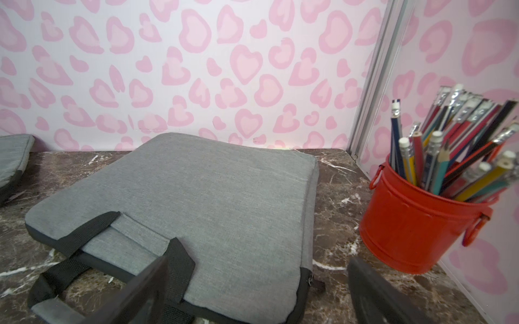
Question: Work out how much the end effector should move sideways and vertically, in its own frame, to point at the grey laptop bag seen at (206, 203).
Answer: 8.2 cm left / 9.2 cm down

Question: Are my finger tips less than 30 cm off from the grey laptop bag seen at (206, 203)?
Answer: yes

